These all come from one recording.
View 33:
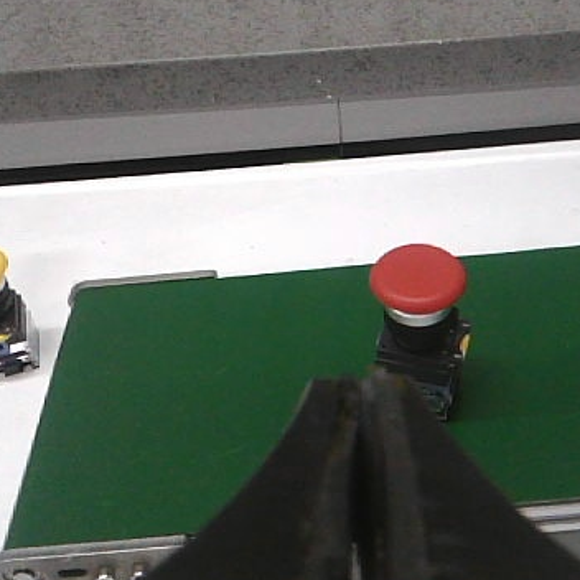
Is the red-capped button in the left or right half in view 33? right
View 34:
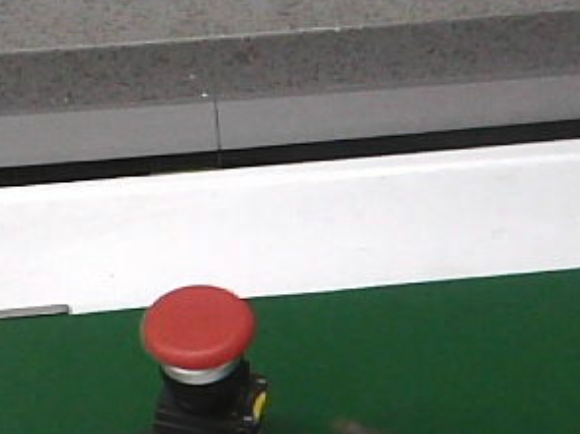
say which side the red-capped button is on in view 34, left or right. left
